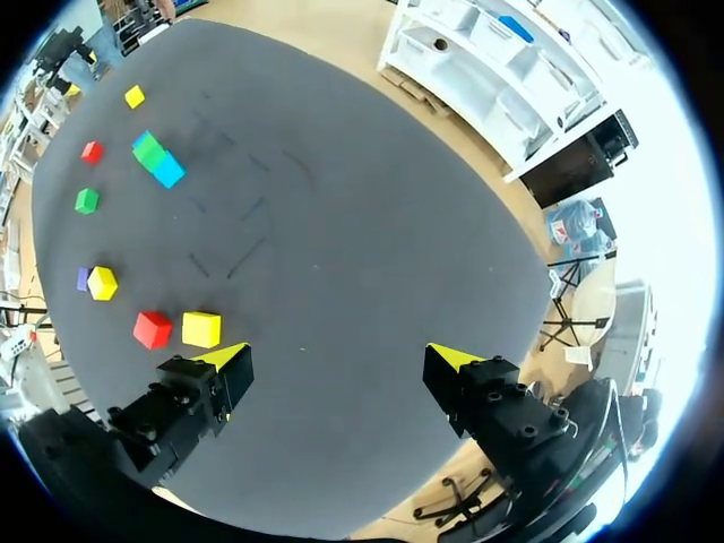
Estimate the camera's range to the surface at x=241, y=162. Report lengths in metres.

0.25 metres

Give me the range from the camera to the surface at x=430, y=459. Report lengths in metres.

0.22 metres

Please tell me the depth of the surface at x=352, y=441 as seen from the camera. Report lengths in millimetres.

217 millimetres

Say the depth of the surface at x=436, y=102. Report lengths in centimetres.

116 centimetres

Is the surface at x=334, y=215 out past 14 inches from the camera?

nope

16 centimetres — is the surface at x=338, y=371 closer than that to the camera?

nope

